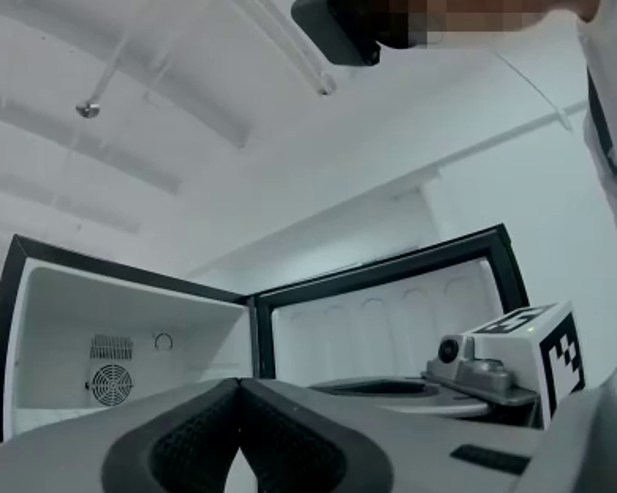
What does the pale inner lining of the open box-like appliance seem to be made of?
Plastic
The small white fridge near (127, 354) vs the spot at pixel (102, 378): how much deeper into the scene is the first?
0.2 feet
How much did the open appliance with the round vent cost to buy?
Can't tell from the photo.
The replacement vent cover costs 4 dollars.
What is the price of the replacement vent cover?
4 dollars
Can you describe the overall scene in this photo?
A low, upward-tilted view shows a gripper's dark-padded fingers in front of an open, box-like appliance with a pale interior and a dark frame. To the right is a device bearing black-and-white square-patterned markers, and part of another dark device shows at the top near a pixelated area. Behind them are pale walls and a ceiling with beams and pipes.
